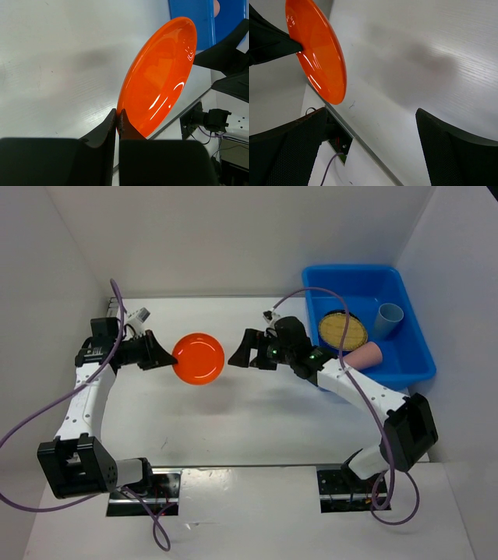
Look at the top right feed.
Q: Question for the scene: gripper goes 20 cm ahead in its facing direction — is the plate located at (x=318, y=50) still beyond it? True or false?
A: false
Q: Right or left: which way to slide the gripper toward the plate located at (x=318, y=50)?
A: left
